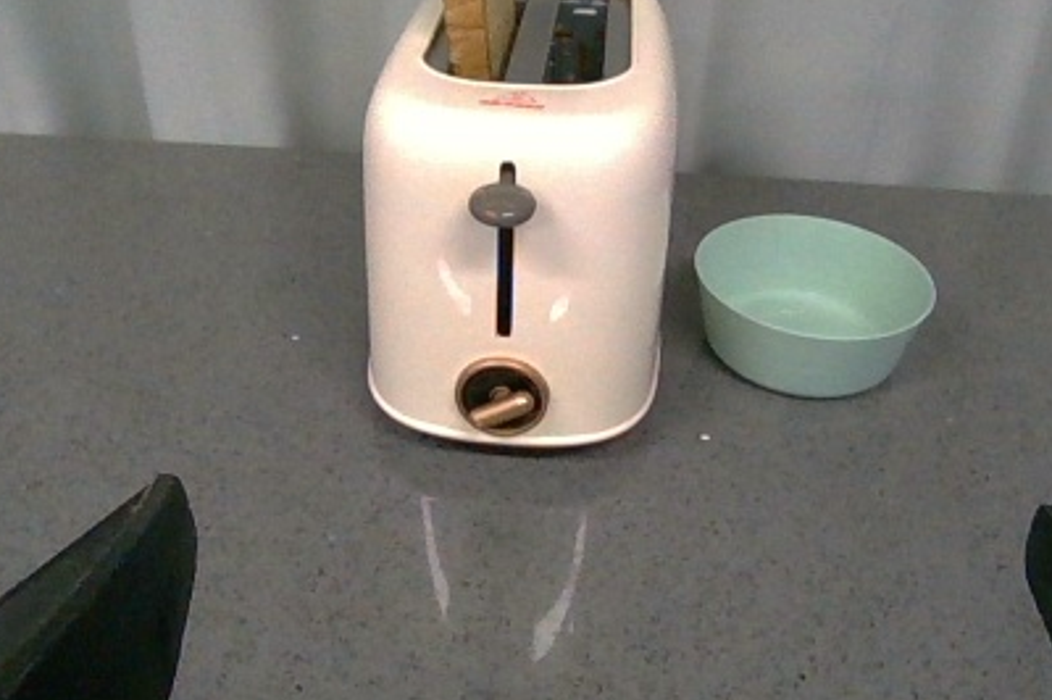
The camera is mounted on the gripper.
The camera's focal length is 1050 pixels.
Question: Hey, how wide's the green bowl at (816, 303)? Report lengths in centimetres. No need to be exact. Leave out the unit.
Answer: 11

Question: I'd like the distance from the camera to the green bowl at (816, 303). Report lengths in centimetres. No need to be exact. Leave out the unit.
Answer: 58

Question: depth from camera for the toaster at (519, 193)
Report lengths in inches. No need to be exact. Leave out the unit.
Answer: 15

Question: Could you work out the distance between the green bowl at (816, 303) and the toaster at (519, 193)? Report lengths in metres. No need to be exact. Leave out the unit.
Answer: 0.27

